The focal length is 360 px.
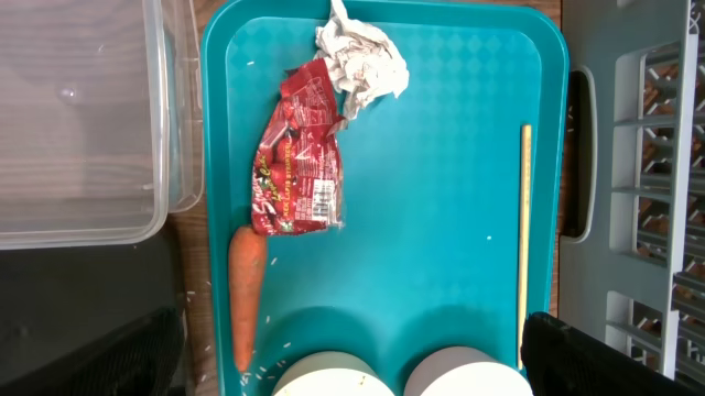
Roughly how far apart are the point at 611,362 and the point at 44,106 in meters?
0.362

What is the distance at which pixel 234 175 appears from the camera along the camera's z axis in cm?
29.3

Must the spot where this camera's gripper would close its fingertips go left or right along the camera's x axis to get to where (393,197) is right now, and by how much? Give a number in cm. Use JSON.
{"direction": "right", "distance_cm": 3.6}

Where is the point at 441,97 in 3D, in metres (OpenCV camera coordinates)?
(0.076, -0.089, 0.310)

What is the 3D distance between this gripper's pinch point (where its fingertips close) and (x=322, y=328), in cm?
24.4

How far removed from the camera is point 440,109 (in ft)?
1.020

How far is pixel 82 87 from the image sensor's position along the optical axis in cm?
27.0

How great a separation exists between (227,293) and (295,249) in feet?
0.216

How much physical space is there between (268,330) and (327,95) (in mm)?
208

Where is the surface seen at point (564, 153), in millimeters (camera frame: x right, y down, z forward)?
(198, -43, 334)

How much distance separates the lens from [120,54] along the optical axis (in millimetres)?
271

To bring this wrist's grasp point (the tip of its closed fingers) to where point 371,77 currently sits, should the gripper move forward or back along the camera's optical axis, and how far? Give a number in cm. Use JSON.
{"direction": "forward", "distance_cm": 15.2}

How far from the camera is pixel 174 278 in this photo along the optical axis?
28.1 centimetres

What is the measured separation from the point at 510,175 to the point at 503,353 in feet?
0.586

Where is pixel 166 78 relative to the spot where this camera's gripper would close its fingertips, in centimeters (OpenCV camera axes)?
(-9.8, -9.7, 9.2)

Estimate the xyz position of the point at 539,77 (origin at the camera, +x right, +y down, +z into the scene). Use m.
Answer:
(0.167, -0.110, 0.319)

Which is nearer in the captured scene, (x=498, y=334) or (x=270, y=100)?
(x=270, y=100)

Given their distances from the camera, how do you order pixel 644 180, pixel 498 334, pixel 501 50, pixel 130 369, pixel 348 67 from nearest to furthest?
pixel 130 369 < pixel 348 67 < pixel 644 180 < pixel 501 50 < pixel 498 334

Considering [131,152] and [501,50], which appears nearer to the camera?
[131,152]

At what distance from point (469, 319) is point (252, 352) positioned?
0.204 meters

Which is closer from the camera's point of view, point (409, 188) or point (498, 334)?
point (409, 188)

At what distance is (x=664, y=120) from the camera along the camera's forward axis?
24.5 cm

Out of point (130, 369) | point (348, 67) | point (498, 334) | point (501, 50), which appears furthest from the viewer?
point (498, 334)

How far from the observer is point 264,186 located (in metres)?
0.273

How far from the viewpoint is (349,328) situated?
327 mm

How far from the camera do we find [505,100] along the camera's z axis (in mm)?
318

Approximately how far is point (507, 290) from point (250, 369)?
25.1cm
